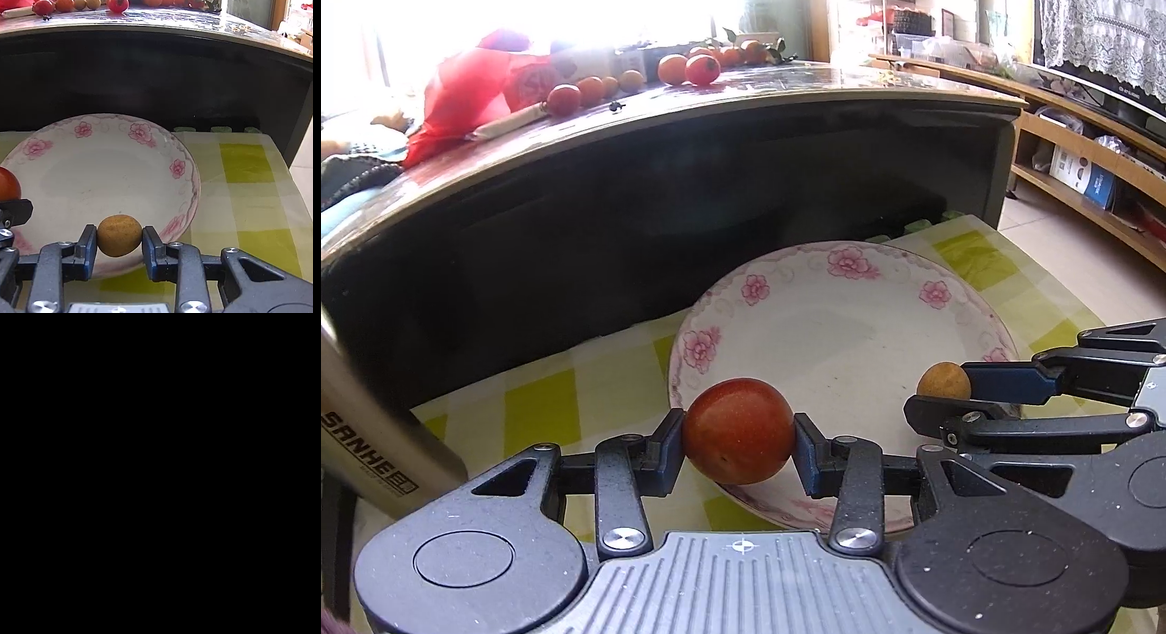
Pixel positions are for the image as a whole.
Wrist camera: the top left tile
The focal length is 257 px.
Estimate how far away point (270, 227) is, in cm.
19.5
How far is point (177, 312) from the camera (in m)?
0.057
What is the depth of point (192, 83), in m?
0.258
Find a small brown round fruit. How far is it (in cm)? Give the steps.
Location: (118, 235)
Edge pixels: (119, 214), (119, 257)
Apparent span = 257 - 214 = 43 px
Real span ~ 2.3 cm
Depth = focal length * real span / apparent span = 257 * 2.3 / 43 = 13.7 cm
